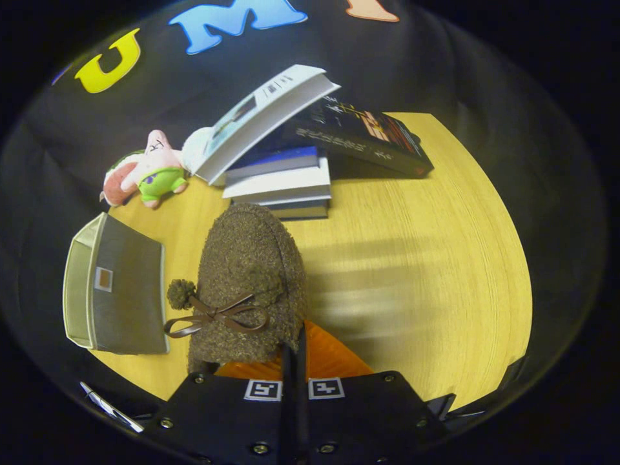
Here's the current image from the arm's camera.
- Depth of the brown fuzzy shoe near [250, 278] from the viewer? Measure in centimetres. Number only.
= 11.6
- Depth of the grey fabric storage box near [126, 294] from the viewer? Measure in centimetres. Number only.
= 23.2
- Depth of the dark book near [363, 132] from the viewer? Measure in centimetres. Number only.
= 28.6
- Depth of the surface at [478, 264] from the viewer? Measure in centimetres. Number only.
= 25.7
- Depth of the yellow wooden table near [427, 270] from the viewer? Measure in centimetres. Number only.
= 27.3
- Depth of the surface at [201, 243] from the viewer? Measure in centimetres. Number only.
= 36.7
